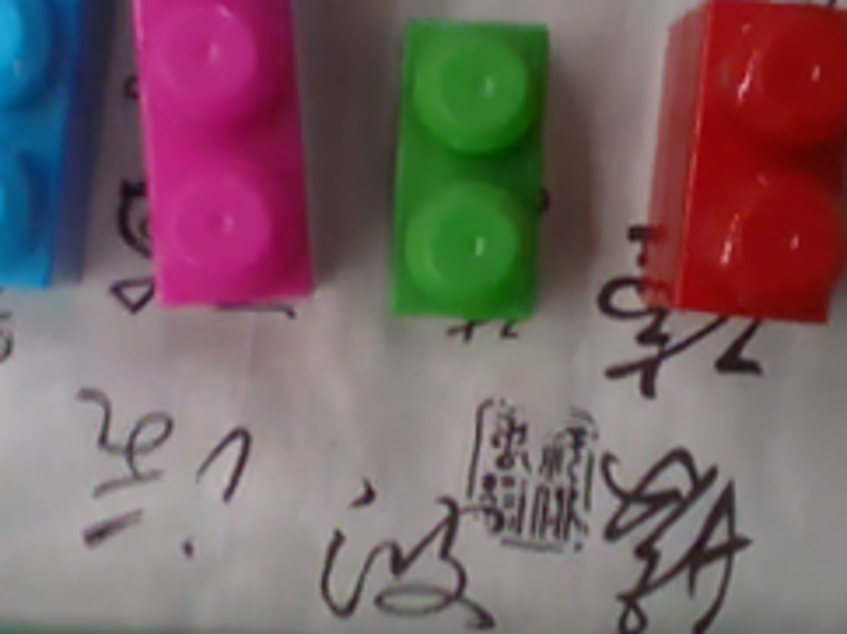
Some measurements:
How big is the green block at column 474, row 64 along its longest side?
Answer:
Somewhere around 0.058 m.
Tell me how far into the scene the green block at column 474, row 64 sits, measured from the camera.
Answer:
I'd say 0.311 m.
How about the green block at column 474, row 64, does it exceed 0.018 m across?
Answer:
yes
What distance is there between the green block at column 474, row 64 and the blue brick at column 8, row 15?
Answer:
Looks like 0.089 m.
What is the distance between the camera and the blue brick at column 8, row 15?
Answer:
The blue brick at column 8, row 15 sits about 0.289 m away.
